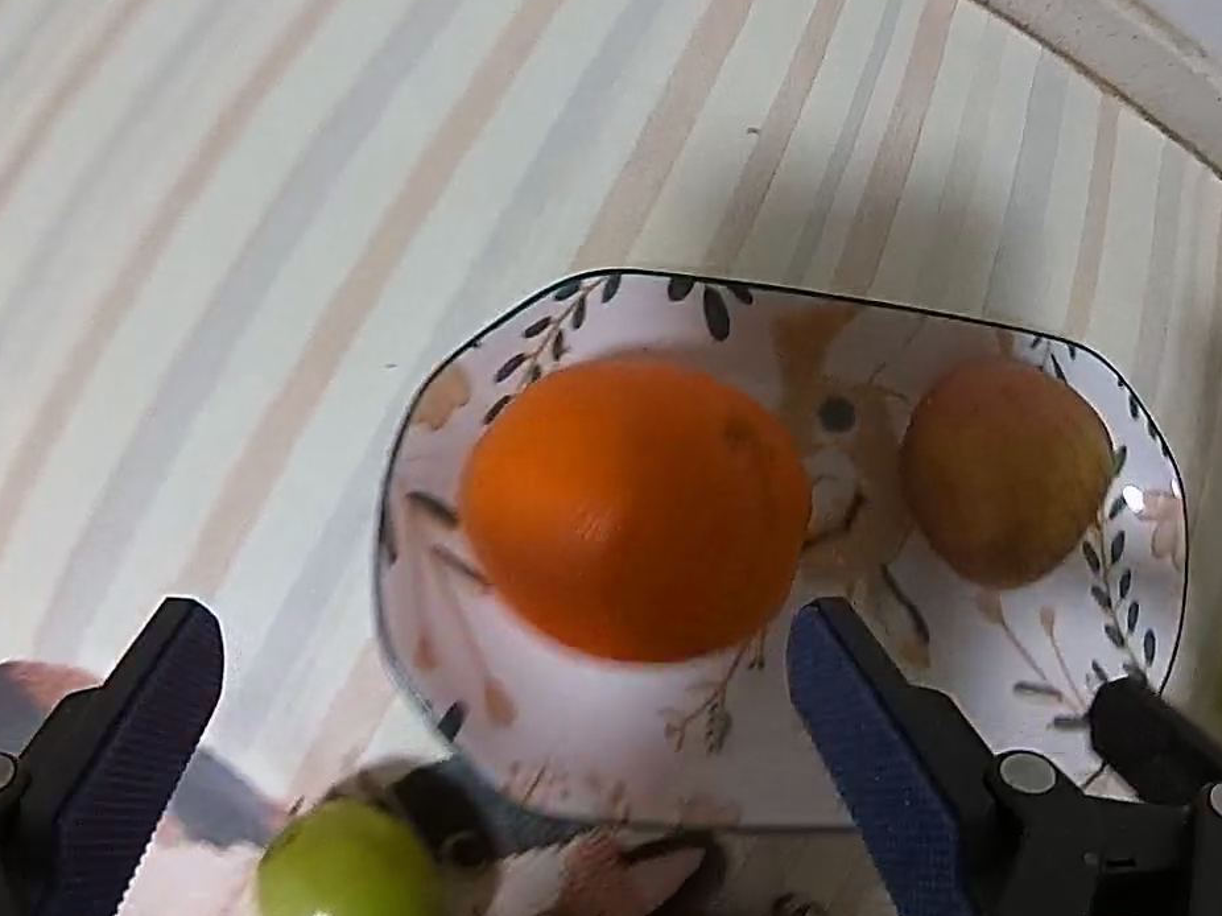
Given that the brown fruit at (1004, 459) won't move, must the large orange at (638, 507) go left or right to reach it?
Right.
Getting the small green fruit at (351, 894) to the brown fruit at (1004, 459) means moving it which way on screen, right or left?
Right.
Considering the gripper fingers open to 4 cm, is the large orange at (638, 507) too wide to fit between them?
Yes.
